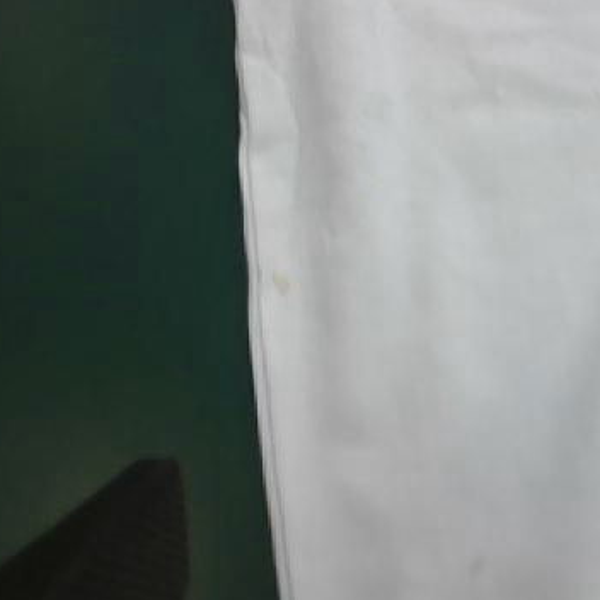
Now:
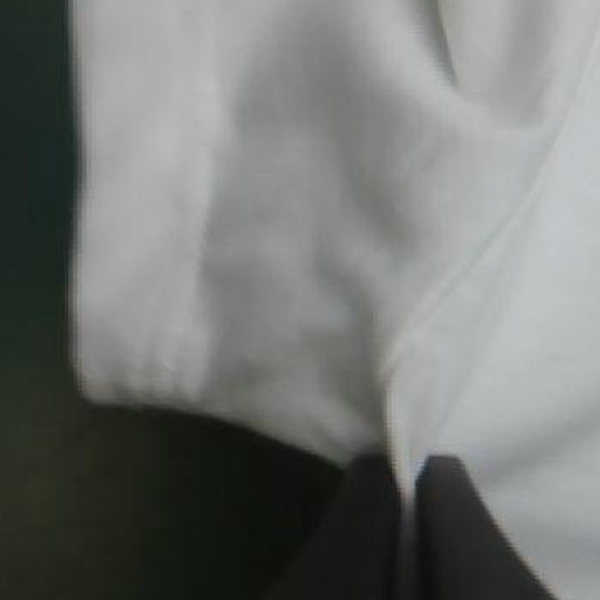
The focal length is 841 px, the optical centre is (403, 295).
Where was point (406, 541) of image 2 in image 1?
on the gripper
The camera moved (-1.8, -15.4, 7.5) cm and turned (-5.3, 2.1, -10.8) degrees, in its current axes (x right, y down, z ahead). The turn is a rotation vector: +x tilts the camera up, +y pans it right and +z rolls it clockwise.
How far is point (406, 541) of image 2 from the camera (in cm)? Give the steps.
Match in image 1: it moves with the camera, so can't triangulate
Depth ~ 10.8 cm
